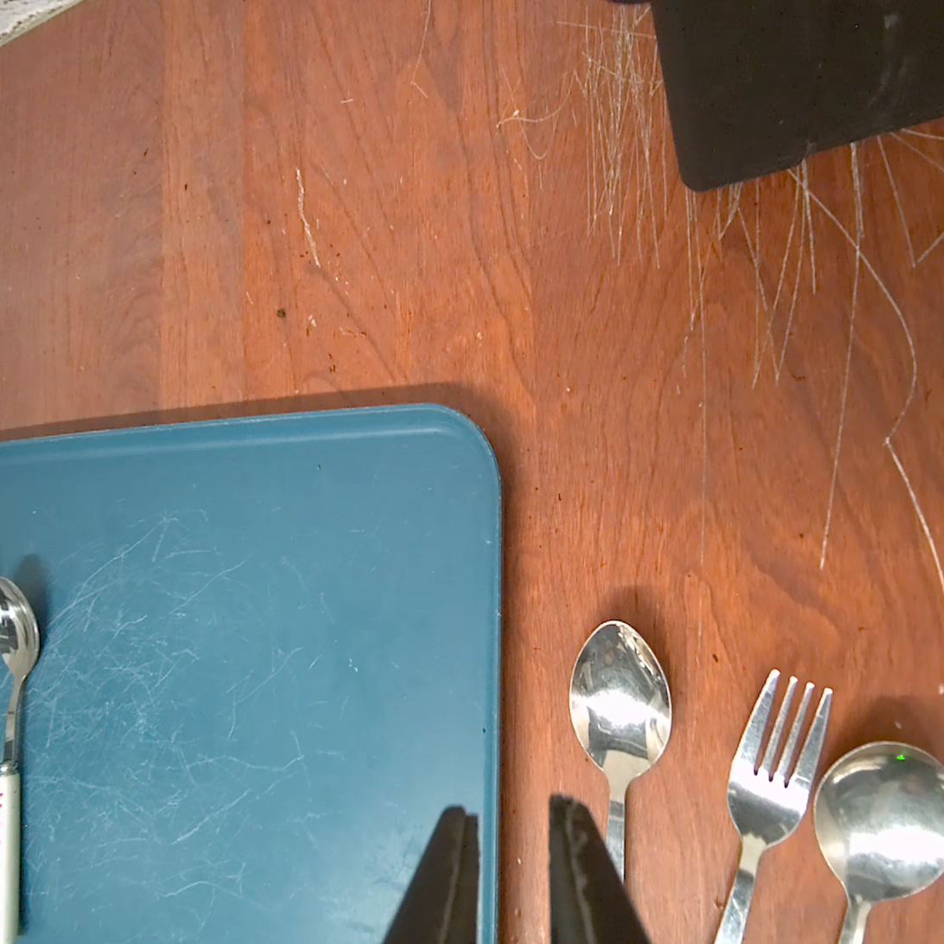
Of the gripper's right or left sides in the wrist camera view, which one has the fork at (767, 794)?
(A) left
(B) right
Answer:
(B)
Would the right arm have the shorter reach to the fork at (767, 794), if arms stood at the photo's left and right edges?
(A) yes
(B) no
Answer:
(A)
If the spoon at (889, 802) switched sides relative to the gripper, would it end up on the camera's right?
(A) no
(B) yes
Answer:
(A)
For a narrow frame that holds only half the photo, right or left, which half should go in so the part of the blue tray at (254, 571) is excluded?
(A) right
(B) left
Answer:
(A)
